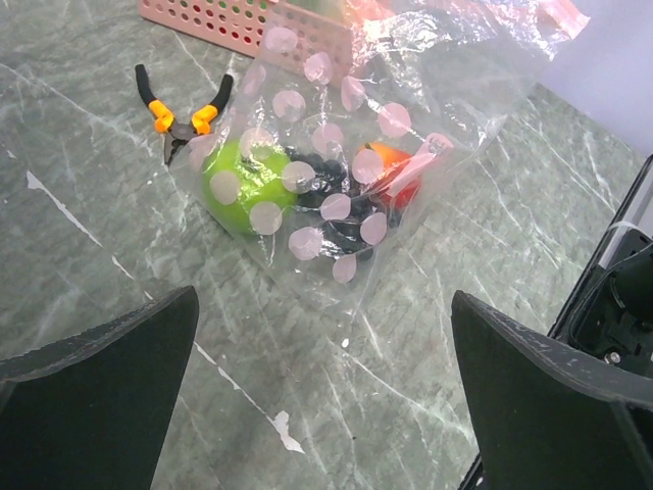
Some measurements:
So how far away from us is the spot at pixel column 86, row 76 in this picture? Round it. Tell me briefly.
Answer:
18 inches.
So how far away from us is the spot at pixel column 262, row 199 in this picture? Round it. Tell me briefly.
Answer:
13 inches.
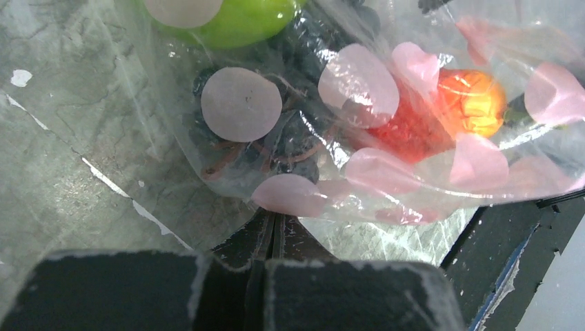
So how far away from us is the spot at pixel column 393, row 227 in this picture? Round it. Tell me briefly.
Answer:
8 inches.
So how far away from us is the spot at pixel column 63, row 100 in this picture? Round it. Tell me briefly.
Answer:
5 inches.
